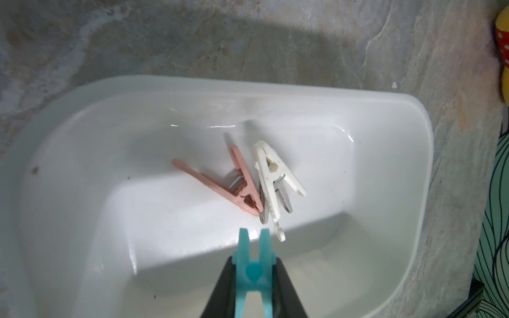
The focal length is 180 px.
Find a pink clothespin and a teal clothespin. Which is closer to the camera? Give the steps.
Pink clothespin: at (242, 194), depth ≈ 14.6 cm
Teal clothespin: at (253, 272), depth ≈ 7.8 cm
Comparison: 7.8 < 14.6
Closer to the camera: teal clothespin
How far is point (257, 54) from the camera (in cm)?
14.6
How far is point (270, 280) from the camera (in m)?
0.077
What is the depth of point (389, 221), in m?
0.176
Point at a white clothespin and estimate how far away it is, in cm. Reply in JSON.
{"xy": [273, 169], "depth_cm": 14.6}
